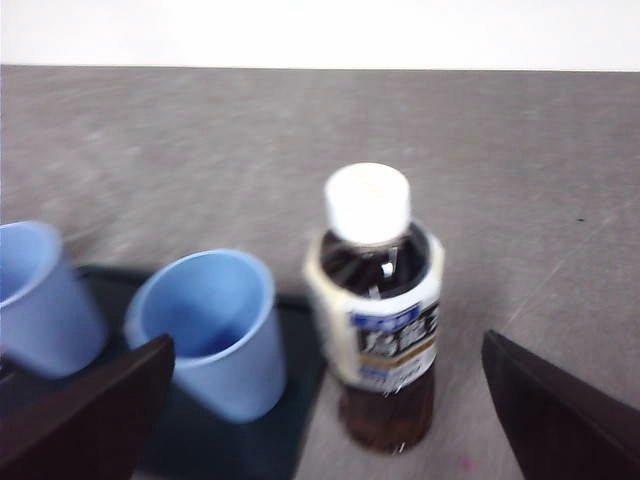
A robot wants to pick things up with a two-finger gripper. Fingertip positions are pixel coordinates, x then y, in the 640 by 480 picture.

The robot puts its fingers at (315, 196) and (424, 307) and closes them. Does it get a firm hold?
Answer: Yes

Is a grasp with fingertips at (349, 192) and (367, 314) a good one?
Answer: Yes

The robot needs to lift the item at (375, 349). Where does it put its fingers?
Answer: [[272, 238], [475, 261]]

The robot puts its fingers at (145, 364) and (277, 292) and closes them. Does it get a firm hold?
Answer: Yes

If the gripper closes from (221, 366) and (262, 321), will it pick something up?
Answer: No

